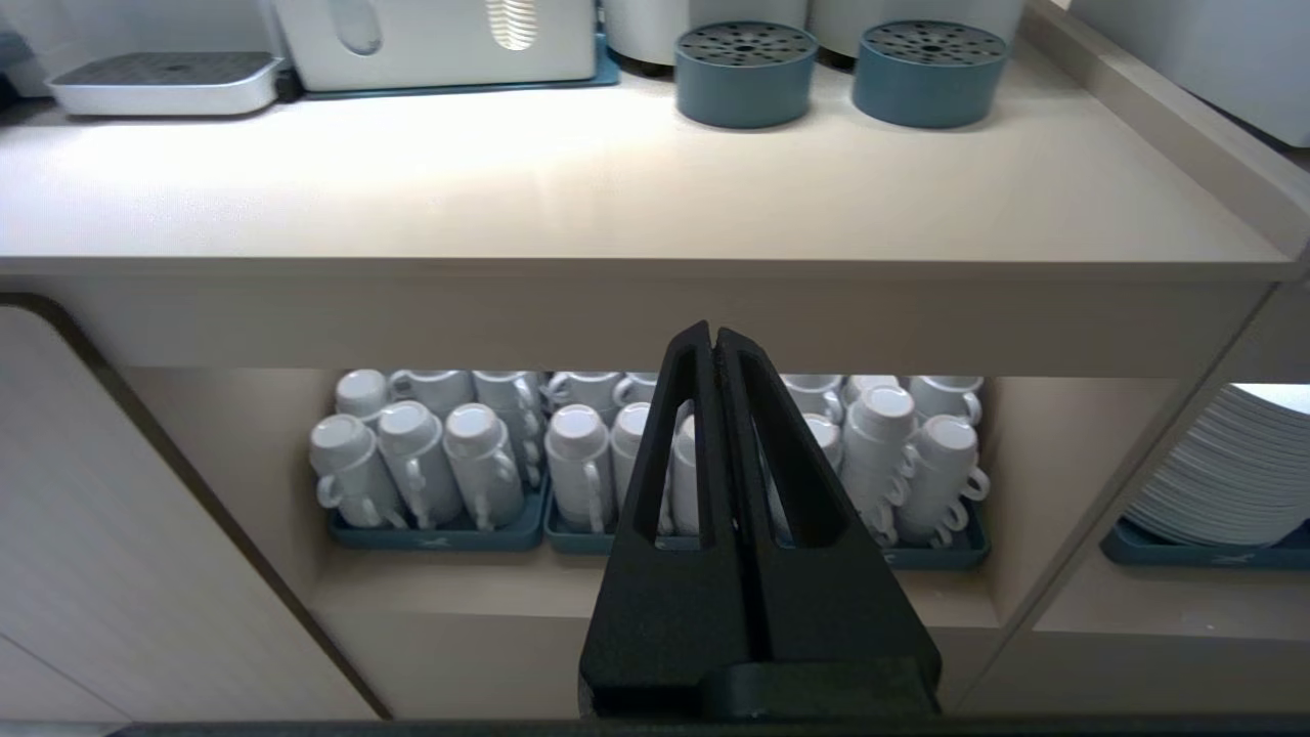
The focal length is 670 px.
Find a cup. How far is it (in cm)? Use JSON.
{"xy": [406, 423], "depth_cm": 76.7}
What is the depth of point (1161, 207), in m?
0.451
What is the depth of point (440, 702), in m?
0.982
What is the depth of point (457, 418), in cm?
77.1
